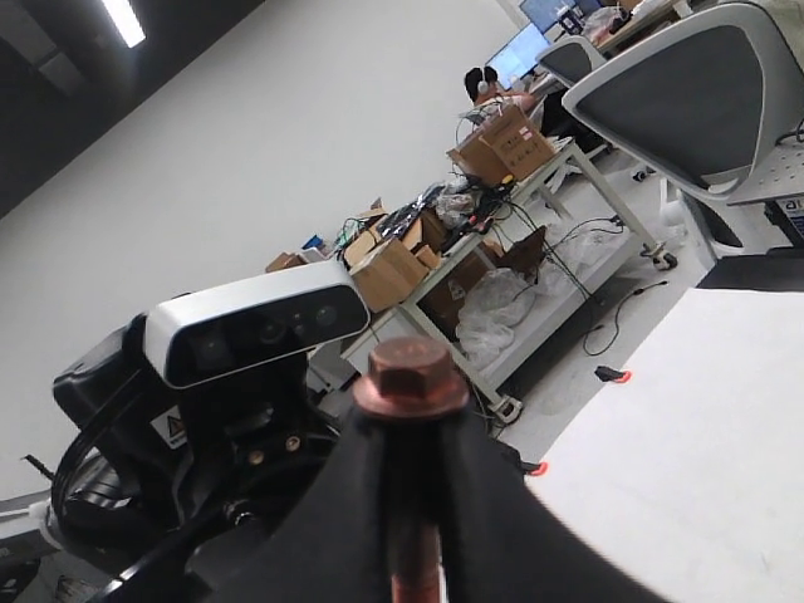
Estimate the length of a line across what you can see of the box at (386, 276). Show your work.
Real size ≈ 21.2 cm
Edges: (366, 256), (406, 296)
Apparent size = √((406 - 366)² + (296 - 256)²) = 57 px
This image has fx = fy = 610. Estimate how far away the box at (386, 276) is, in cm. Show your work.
Distance from the camera = focal length × real size / apparent size = 610 × 21.2 / 57 = 226.9 cm
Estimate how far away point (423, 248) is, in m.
2.351
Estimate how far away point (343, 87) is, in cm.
383.2
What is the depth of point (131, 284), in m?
3.501
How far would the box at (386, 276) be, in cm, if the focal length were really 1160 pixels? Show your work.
Distance from the camera = focal length × real size / apparent size = 1160 × 21.2 / 57 = 431.4 cm
